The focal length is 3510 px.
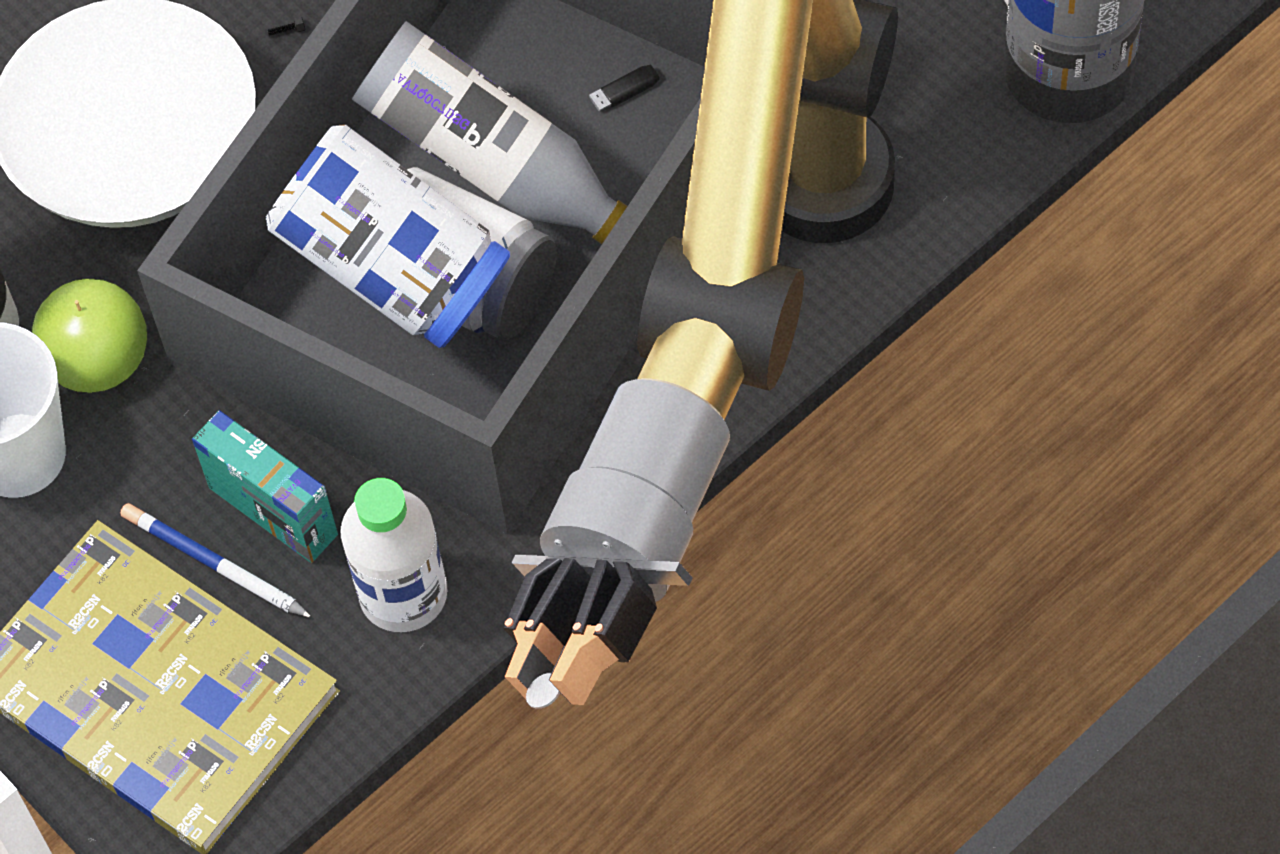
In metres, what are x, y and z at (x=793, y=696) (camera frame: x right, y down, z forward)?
(0.128, 0.225, 2.940)

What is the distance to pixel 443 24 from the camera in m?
2.416

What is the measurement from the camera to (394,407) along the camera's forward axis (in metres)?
2.158

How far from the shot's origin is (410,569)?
2134 mm

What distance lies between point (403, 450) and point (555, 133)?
0.755 ft

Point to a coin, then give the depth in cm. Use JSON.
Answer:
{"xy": [541, 692], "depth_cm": 187.8}

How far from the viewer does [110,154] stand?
93.66 inches

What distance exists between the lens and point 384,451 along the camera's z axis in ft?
7.312

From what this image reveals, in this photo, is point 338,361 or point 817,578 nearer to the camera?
point 338,361

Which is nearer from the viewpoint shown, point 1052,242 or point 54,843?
point 54,843

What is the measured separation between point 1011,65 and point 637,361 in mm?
324

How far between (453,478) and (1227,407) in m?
1.052

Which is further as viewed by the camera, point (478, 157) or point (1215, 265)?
point (1215, 265)

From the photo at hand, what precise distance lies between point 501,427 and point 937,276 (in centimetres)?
34.3

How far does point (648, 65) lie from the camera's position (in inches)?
93.78

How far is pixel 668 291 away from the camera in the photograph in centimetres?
196.7

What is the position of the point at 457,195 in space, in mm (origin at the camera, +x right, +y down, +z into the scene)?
(-118, -149, 2265)

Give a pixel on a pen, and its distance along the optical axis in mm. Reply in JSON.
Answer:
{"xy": [212, 560], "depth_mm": 2225}

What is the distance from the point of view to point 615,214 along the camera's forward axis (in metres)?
2.269
